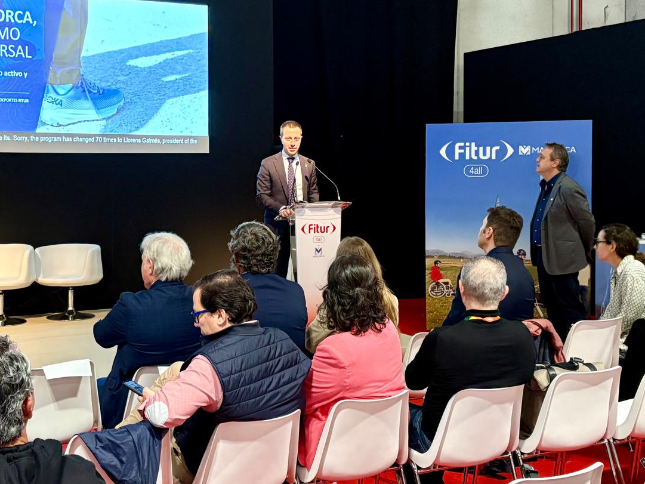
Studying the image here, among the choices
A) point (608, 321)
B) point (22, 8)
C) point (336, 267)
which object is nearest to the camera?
point (336, 267)

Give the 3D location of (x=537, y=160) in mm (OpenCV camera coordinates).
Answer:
(1899, -726, 7560)

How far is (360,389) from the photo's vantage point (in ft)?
10.9

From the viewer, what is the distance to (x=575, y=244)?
688 centimetres

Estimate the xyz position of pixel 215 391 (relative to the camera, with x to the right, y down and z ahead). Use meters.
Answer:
(-0.36, 0.50, 2.82)

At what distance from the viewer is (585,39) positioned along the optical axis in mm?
8692

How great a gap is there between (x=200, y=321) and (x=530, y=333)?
1525 mm

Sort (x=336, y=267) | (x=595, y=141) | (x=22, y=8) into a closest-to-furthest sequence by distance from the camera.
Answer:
(x=336, y=267) < (x=22, y=8) < (x=595, y=141)

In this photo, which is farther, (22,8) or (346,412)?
(22,8)

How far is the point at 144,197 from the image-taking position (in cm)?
807

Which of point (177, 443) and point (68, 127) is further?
point (68, 127)

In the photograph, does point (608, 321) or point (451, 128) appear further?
point (451, 128)

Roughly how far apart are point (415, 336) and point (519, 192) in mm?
3356

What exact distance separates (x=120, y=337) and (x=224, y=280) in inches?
39.2

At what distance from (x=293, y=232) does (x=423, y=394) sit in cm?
236

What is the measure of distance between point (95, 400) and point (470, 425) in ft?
4.88

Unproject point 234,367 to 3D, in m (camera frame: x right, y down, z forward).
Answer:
(-0.30, 0.43, 2.87)

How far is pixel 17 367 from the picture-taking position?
1809mm

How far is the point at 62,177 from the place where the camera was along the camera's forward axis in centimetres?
766

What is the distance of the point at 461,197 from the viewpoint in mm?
7732

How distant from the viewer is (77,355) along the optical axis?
620 cm

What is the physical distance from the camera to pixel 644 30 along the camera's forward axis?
8126 mm

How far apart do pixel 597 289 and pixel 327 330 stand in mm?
5037
